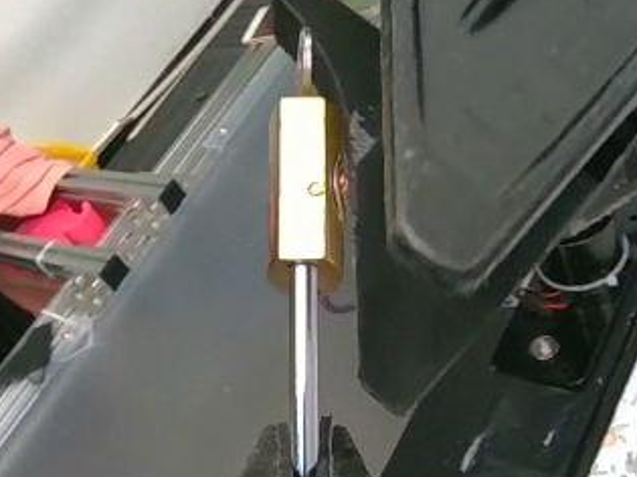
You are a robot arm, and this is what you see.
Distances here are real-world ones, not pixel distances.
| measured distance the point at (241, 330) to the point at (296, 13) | 0.51 metres. |
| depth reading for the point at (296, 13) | 0.21 metres. |
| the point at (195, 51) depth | 2.96 metres. |
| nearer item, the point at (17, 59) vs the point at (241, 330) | The point at (241, 330). |
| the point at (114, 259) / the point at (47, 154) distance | 0.27 metres. |
